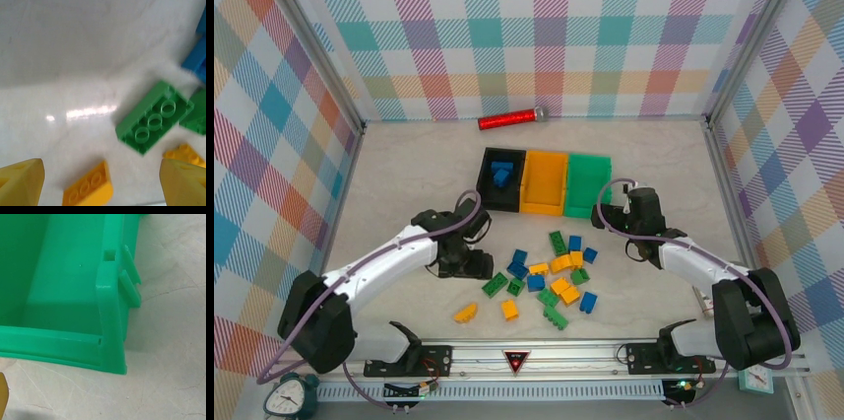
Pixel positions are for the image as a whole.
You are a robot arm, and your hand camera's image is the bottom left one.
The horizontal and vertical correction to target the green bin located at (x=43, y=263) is 0.07 metres left and 0.00 metres up.
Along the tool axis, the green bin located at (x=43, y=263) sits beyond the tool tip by 0.15 metres.
